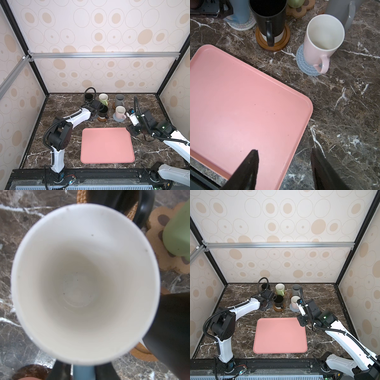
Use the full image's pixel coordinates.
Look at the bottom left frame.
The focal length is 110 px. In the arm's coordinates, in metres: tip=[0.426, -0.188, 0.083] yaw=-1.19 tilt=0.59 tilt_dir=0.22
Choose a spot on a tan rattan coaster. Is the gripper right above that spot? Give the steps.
Tan rattan coaster: pixel (82, 196)
Where the gripper would land: (76, 325)
Gap right in the image ≈ 0.009 m
Gap up in the image ≈ 0.195 m
Image right, in the arm's axes = (cos(yaw), sin(yaw)) = (cos(-1.19), sin(-1.19)) = (0.372, -0.928)
Image up, in the arm's axes = (-sin(yaw), cos(yaw)) = (0.928, 0.372)
Move = gap right × image right + gap up × image up = 0.009 × (0.372, -0.928) + 0.195 × (0.928, 0.372) = (0.184, 0.064) m
Target = tip + move = (0.426, -0.188) + (0.184, 0.064) = (0.610, -0.124) m
Distance to move = √(0.184² + 0.064²) = 0.195 m
Lined up (within 0.02 m)? 0.195 ≥ 0.02, so no
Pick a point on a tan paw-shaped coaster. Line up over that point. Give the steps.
Tan paw-shaped coaster: pixel (161, 244)
Where the gripper would land: (76, 325)
Gap right in the image ≈ 0.145 m
Gap up in the image ≈ 0.124 m
Image right, in the arm's axes = (cos(yaw), sin(yaw)) = (cos(-1.19), sin(-1.19)) = (0.372, -0.928)
Image up, in the arm's axes = (-sin(yaw), cos(yaw)) = (0.928, 0.372)
Move = gap right × image right + gap up × image up = 0.145 × (0.372, -0.928) + 0.124 × (0.928, 0.372) = (0.169, -0.088) m
Target = tip + move = (0.426, -0.188) + (0.169, -0.088) = (0.595, -0.276) m
Distance to move = √(0.169² + (-0.088)²) = 0.191 m
Lined up to begin with (within 0.02 m)? 0.191 ≥ 0.02, so no
